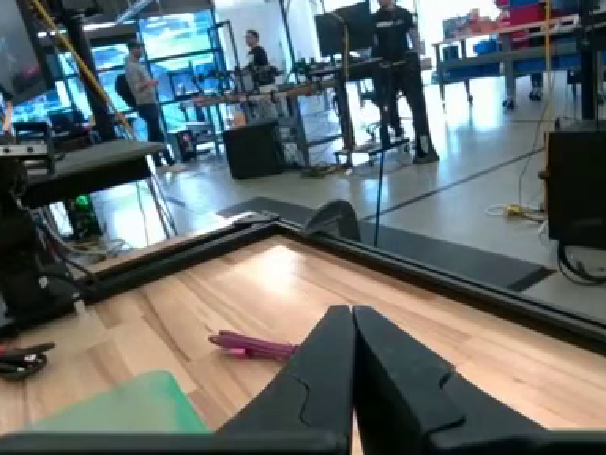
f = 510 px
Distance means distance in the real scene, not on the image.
Q1. Say how far the spot at pixel (161,32) is from the spot at pixel (196,378).
A1. around 5651 mm

Q2. between the spot at pixel (589,427) and the spot at pixel (540,337) which is further from camera
A2. the spot at pixel (540,337)

Q3. Find the distance between the spot at pixel (343,29) and the camera.
A3. around 4312 mm

Q4. Please verify whether the lens is less than 270 mm from the spot at pixel (196,378).
A4. no

Q5. For this image, is the camera closer to the spot at pixel (426,441) or not, when compared with the spot at pixel (56,365)?
A5. yes

Q6. What's the range from the camera to the spot at pixel (161,32)?
A6. around 5470 mm

Q7. The spot at pixel (343,29) from the spot at pixel (56,365), distance?
A7. around 4229 mm

